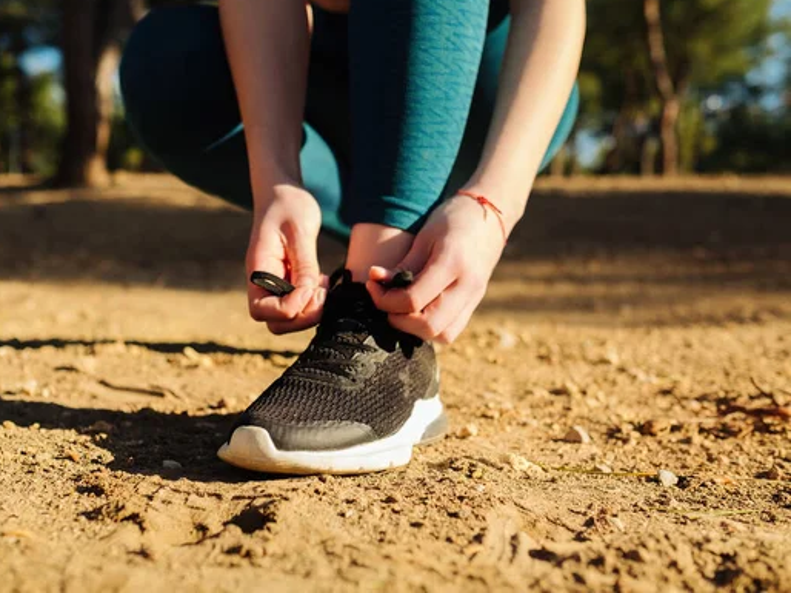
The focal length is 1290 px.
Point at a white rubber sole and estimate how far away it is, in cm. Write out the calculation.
Position in the image: (334, 461)
Opposite edges: (222, 459), (436, 436)
Apparent size = sqrt((436 - 222)**2 + (459 - 436)**2) = 215 px
True size ~ 15.0 cm
Distance from the camera = focal length * true size / apparent size = 1290 * 15.0 / 215 = 90.0 cm
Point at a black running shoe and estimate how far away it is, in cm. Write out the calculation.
Position in the image: (343, 398)
Opposite edges: (239, 465), (427, 342)
Apparent size = sqrt((427 - 239)**2 + (465 - 342)**2) = 225 px
True size ~ 16.3 cm
Distance from the camera = focal length * true size / apparent size = 1290 * 16.3 / 225 = 93.5 cm
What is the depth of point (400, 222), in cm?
96.8
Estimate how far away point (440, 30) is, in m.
0.98
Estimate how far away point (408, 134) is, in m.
0.98
